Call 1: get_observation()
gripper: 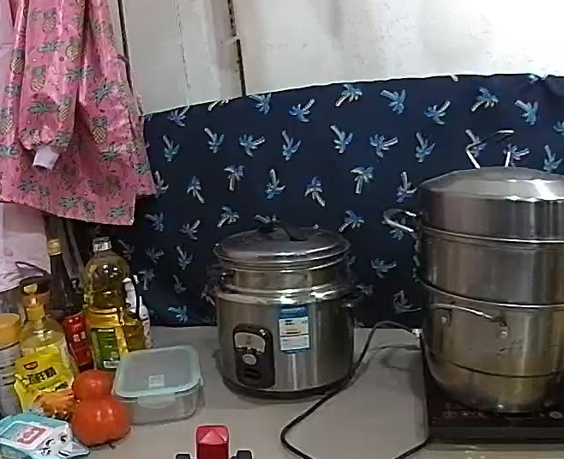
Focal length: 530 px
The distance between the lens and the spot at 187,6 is one hundred seventeen centimetres.
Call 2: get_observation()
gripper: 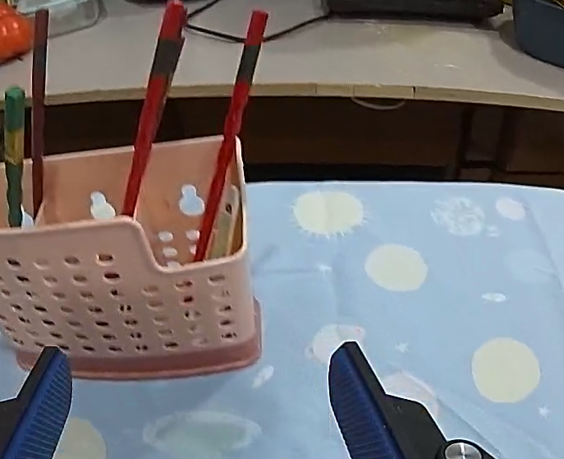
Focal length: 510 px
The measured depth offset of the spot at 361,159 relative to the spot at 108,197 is forty-six centimetres.
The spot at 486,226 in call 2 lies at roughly forty-three centimetres from the camera.
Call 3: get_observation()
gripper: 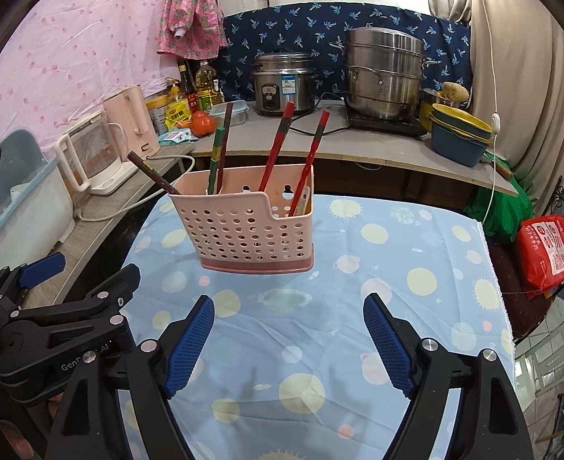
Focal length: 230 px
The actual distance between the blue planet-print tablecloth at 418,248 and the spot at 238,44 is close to one hundred sixteen centimetres.
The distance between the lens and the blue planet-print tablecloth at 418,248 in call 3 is thirty-five centimetres.
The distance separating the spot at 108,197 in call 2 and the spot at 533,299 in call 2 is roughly thirty-two centimetres.
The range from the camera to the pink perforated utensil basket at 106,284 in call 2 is twenty-seven centimetres.
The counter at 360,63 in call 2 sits sixty-one centimetres from the camera.
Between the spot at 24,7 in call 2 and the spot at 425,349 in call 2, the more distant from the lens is the spot at 24,7 in call 2.
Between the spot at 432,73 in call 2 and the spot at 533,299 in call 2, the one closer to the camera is the spot at 533,299 in call 2.
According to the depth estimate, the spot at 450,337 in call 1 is seventy-one centimetres from the camera.
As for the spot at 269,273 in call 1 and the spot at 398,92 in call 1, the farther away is the spot at 398,92 in call 1.
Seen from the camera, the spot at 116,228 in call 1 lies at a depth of one hundred twenty-two centimetres.
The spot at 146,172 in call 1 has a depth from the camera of one hundred twelve centimetres.
